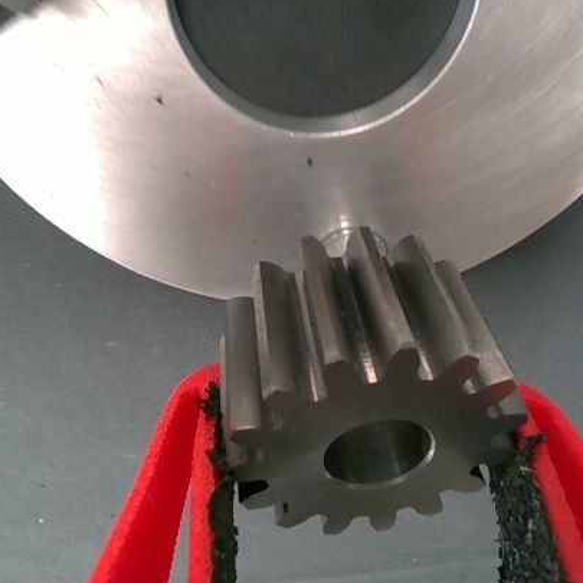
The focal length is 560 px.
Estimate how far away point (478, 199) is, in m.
0.113
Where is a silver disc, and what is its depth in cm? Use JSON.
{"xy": [88, 102], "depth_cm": 9.5}
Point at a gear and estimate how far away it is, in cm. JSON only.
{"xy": [370, 395], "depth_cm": 6.9}
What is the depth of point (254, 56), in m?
0.099
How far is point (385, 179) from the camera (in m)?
0.108
